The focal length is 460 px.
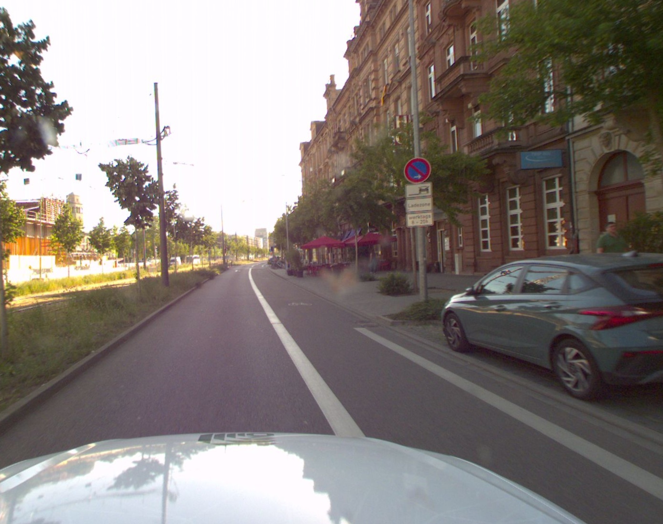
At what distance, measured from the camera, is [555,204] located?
743 inches

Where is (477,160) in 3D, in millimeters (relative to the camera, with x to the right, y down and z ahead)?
(5036, -3683, 18583)

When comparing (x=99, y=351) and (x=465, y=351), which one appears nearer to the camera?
(x=99, y=351)

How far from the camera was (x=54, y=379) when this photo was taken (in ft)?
16.8

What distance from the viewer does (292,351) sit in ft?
26.0

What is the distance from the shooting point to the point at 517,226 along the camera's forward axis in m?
21.1

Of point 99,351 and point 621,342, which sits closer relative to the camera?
point 621,342

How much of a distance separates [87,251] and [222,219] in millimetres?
21550

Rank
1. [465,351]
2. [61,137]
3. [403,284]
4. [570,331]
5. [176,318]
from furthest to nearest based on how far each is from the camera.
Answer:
[403,284], [176,318], [465,351], [61,137], [570,331]

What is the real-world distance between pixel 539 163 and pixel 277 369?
13.8 metres

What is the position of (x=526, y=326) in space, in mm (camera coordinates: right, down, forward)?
(2213, 756, 6210)

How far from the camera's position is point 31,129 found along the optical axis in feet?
18.9

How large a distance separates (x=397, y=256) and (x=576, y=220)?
54.2 feet

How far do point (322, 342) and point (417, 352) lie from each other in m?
1.72

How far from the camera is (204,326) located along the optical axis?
34.9 ft

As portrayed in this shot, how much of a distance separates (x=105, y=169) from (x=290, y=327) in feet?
30.3

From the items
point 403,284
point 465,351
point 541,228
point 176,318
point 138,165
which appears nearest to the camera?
point 465,351

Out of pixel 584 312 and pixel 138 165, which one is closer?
pixel 584 312

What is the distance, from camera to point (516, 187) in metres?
21.0

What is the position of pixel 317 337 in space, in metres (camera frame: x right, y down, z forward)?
(-0.38, 1.49, 9.49)

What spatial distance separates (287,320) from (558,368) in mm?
7247

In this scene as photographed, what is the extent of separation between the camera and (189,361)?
6864 mm

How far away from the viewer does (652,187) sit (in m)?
14.6
